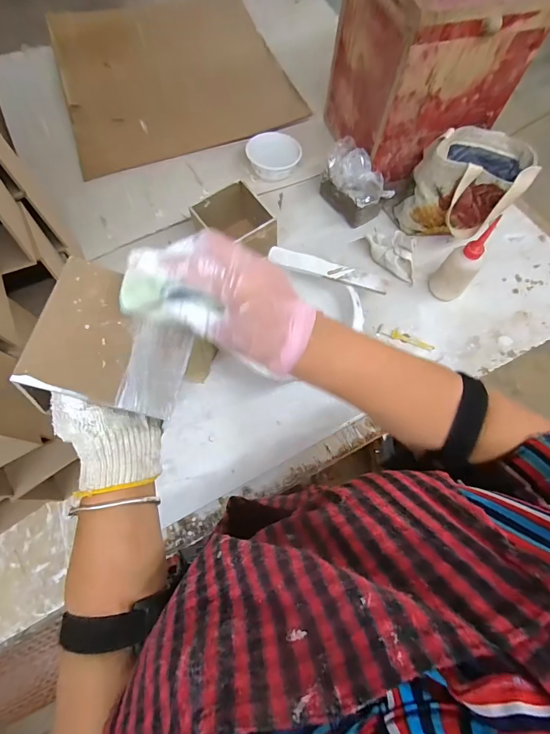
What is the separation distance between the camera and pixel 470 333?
0.659 metres

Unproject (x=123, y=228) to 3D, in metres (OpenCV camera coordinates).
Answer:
(-0.310, -0.284, 0.745)

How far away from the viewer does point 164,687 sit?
172 mm

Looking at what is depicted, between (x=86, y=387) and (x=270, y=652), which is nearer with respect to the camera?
(x=270, y=652)

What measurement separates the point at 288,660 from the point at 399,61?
2.441 feet

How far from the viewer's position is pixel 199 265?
0.830 ft

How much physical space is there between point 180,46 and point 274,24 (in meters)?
0.266

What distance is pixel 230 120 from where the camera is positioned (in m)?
0.844

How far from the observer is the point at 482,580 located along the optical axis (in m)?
0.158

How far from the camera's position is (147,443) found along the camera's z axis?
0.979 ft

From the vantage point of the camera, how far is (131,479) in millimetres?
285

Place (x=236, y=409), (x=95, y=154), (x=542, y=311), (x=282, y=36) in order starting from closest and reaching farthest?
(x=236, y=409) < (x=542, y=311) < (x=95, y=154) < (x=282, y=36)

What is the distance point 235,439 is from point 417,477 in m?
0.374

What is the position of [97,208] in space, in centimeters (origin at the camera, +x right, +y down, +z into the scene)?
(-37.2, -33.1, 76.0)

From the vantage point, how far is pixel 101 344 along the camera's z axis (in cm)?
27.6

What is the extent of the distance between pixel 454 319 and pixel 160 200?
63.9 cm

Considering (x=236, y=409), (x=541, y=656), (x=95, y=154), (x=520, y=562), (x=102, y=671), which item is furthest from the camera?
(x=95, y=154)

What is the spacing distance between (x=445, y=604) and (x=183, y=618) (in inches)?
5.59

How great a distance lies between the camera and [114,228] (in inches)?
29.29

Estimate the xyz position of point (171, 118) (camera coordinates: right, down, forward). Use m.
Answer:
(-0.245, -0.588, 0.859)

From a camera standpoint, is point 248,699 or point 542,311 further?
point 542,311

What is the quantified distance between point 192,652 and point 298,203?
767mm

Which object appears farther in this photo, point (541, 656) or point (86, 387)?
point (86, 387)
